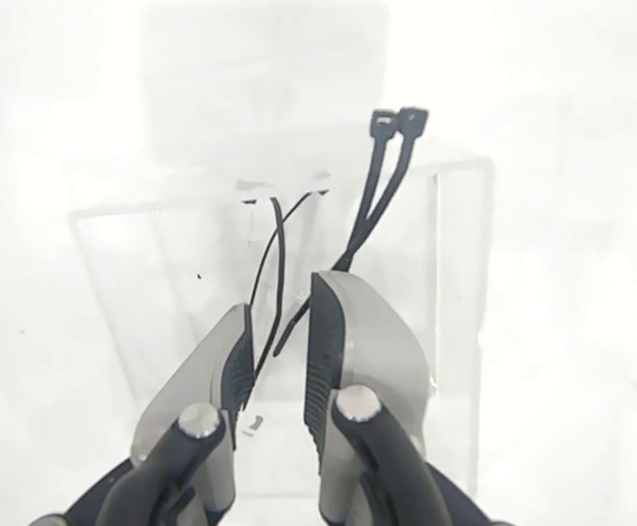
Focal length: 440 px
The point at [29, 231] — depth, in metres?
Roughly 0.140 m.

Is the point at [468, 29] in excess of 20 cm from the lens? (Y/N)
N.

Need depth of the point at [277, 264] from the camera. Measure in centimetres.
Roughly 14.1 cm.

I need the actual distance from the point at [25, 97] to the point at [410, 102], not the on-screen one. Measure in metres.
Roughly 0.112 m.

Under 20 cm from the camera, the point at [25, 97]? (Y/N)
Y.

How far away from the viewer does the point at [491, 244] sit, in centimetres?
Roughly 13.6 cm.

